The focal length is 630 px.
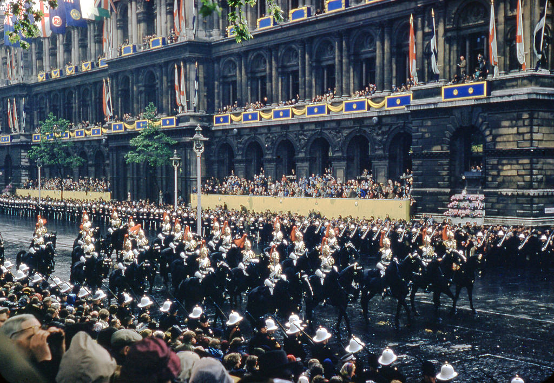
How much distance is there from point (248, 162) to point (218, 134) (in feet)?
12.4

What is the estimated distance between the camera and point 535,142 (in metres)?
29.7

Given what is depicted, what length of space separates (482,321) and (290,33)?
3087cm

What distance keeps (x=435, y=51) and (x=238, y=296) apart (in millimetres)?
18890

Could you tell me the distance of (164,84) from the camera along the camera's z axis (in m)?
52.6

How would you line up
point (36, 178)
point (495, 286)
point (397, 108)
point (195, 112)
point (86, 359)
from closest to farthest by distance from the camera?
point (86, 359)
point (495, 286)
point (397, 108)
point (195, 112)
point (36, 178)

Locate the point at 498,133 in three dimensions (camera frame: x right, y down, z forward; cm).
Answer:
(1080, -283, 3073)

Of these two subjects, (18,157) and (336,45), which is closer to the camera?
(336,45)

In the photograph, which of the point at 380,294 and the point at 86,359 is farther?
the point at 380,294

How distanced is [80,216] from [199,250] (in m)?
32.2

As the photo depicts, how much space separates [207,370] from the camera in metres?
5.47

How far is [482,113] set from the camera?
3119cm

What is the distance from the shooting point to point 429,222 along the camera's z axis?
28.7 meters

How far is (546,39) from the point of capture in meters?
29.4

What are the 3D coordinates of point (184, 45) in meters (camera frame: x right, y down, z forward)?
(-7.21, -11.42, 49.16)

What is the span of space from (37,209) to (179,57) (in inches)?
683

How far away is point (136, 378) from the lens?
547cm

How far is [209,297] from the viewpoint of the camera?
1703cm

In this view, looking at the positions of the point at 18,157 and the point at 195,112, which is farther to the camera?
the point at 18,157

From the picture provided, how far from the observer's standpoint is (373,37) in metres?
39.0

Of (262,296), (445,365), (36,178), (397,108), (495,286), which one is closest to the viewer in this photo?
(445,365)

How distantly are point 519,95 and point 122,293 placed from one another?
21.7 meters

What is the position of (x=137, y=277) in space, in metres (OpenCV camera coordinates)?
(-4.17, 2.58, 18.83)
